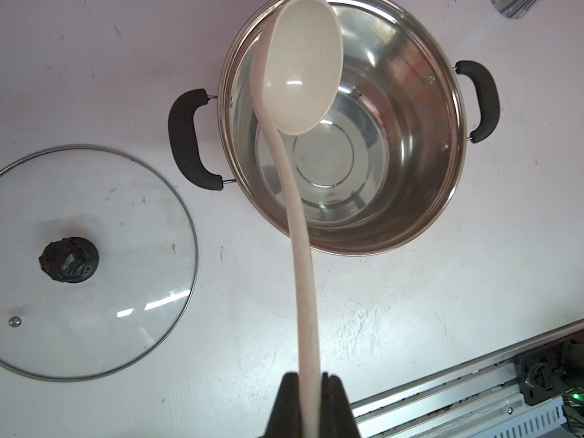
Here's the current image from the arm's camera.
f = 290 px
### Give the depth of point (514, 336) relative to the camera. Measure in meters. Format: JSON
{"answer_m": 0.426}

### in the picture how much farther away point (436, 15) is than point (83, 47)
Measure in meters. Format: JSON
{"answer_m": 0.079}

### point (495, 343) or point (128, 413) nearer to camera
Format: JSON
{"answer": "point (128, 413)"}

### Straight-line distance, point (436, 15) to point (361, 93)? Measure in meters. Format: JSON
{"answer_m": 0.201}

### So how far away from us is point (361, 93) in this picture? Measure in meters. Format: JSON
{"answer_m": 0.406}

### how far away is point (556, 360) from the camera in this shot
Measure in meters. Format: JSON
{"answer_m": 0.417}

### Give the 3D distance separating point (128, 413) and point (556, 360). Measure in meters. Format: JSON
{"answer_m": 0.598}

